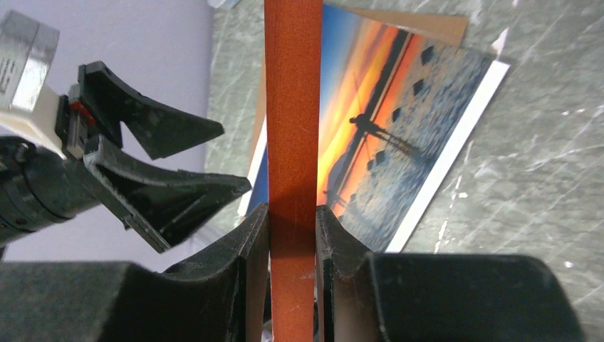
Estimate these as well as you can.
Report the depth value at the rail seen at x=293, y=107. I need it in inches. The depth is 4.7 inches.
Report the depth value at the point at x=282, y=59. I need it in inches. The depth is 4.5 inches.
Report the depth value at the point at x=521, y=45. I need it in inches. The depth is 11.6 inches.
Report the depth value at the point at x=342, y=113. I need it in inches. The depth is 17.0 inches.
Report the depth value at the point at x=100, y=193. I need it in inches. The depth is 7.4 inches.
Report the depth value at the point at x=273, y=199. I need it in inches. The depth is 5.2 inches.
